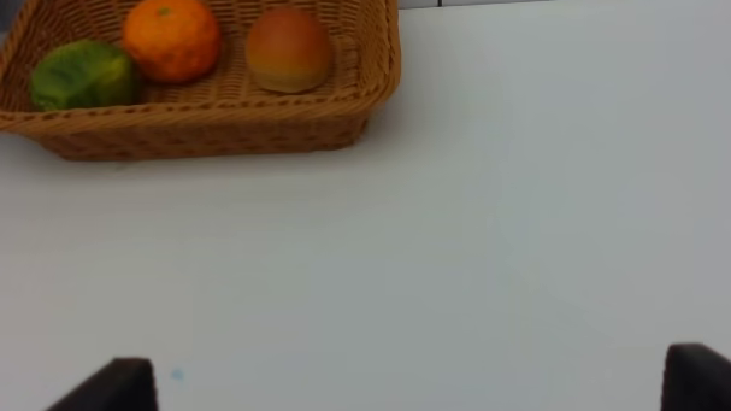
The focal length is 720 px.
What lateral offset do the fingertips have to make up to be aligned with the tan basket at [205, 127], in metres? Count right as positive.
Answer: -0.129
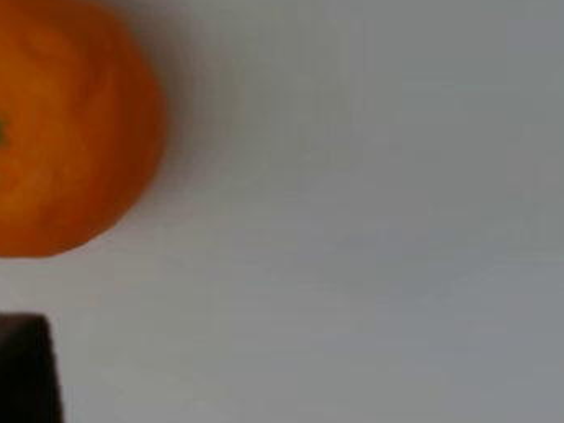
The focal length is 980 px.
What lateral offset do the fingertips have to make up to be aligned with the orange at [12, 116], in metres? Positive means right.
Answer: -0.098
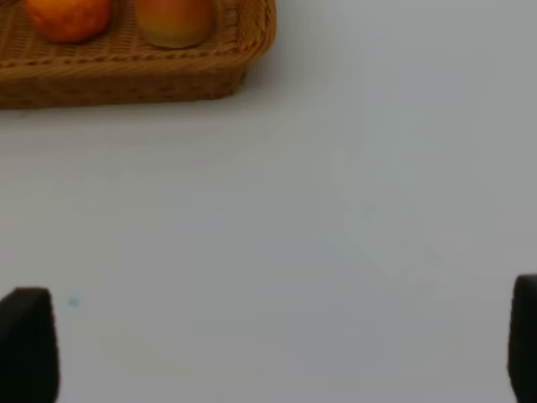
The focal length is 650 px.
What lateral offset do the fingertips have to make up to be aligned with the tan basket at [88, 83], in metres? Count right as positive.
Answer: -0.138
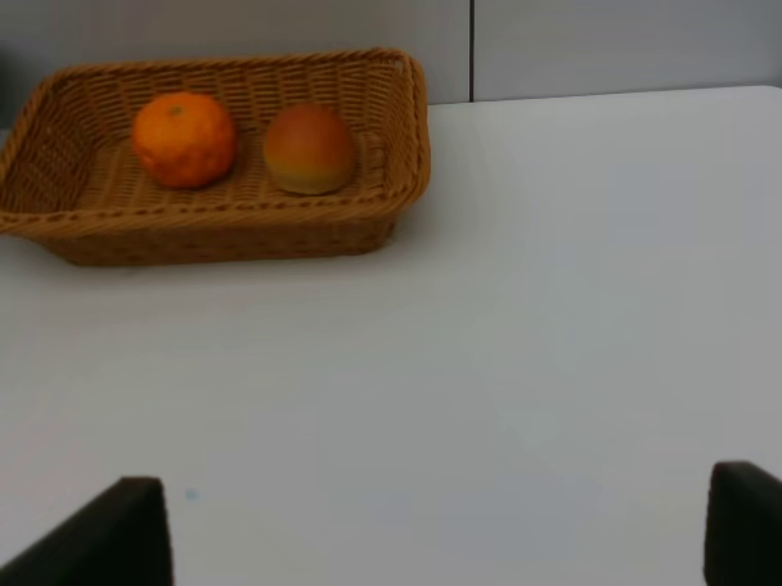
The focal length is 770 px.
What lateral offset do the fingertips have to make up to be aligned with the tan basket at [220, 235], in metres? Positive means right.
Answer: -0.130
